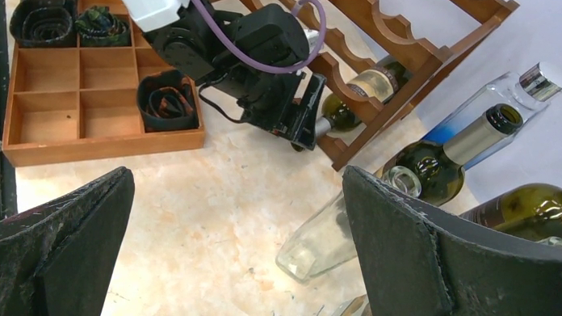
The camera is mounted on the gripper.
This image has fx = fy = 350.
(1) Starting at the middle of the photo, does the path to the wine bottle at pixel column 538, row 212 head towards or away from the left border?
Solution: away from
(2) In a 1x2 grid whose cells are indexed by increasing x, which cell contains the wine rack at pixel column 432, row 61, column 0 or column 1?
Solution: column 1
